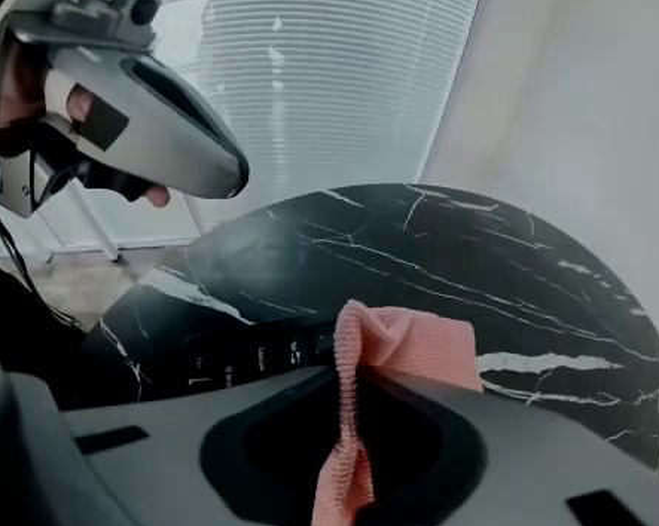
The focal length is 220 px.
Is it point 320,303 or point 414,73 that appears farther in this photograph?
point 414,73

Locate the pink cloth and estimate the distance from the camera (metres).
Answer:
(402, 342), 0.119 metres

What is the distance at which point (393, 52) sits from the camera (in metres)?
0.566

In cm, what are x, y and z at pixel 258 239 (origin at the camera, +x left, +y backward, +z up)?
(6.9, -21.3, 2.2)

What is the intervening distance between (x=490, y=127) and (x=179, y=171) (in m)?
1.116

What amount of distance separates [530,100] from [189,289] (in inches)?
46.25

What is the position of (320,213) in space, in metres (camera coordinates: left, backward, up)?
(0.010, -0.240, 0.054)

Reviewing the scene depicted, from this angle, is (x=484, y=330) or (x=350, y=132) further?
(x=350, y=132)

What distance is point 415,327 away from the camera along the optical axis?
0.413ft

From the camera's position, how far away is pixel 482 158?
838mm

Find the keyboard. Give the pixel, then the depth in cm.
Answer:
[228,357], 12.5 cm

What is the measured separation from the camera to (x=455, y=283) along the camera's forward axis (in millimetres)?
190

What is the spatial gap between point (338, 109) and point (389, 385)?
87.9 cm

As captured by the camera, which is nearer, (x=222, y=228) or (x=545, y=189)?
(x=222, y=228)

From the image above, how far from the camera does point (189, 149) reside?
8.3cm

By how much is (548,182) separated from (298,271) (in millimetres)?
945

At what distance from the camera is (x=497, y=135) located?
2.429 ft

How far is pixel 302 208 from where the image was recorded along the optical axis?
0.244m

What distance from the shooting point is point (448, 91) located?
0.657m
